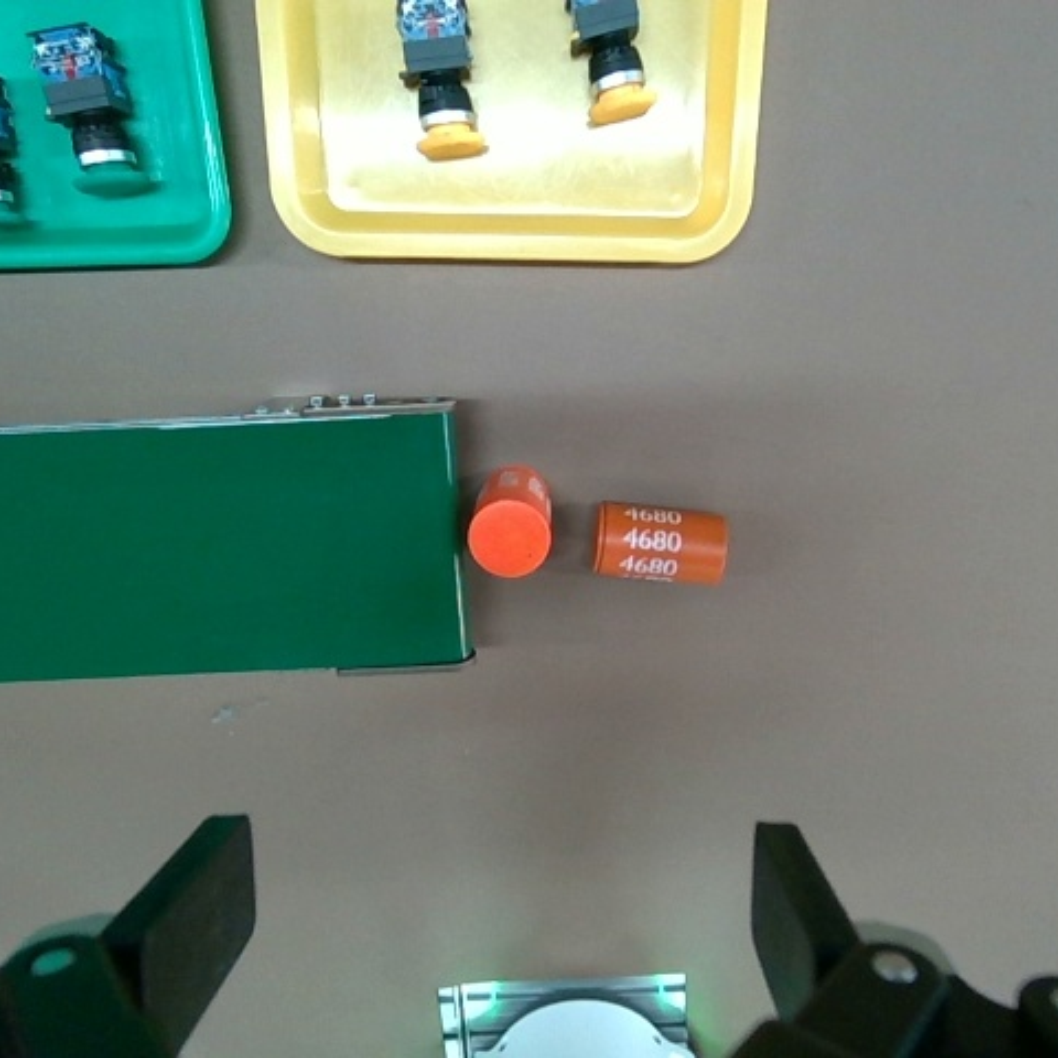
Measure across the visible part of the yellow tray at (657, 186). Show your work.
Actual size: about 26.5 cm
Opposite edges: (267, 132), (754, 132)
Size in the image = 754 - 267 = 487 px
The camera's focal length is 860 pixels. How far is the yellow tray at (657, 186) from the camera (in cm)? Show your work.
Depth = focal length * actual size / size in the image = 860 * 26.5 / 487 = 46.8 cm
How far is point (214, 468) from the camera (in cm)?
46.8
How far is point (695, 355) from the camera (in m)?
0.526
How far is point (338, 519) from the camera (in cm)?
48.2
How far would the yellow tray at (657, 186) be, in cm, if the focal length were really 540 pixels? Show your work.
Depth = focal length * actual size / size in the image = 540 * 26.5 / 487 = 29.4 cm
